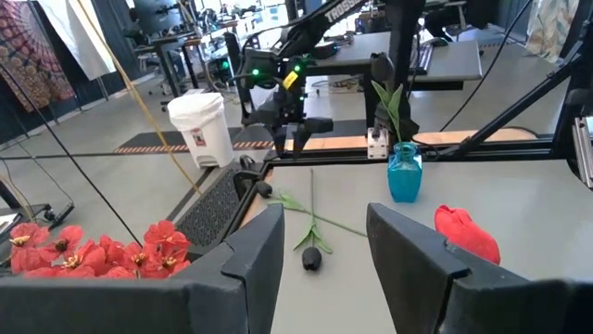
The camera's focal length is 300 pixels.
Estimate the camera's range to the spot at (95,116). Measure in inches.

Around 181.7 in.

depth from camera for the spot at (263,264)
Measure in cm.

Estimated at 7.2 cm.

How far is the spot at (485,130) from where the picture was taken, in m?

The camera is 0.701 m from the spot at (485,130).

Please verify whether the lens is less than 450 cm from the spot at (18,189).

Yes.

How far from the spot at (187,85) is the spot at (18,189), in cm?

Close to 231.5 cm.

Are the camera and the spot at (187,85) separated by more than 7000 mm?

No.

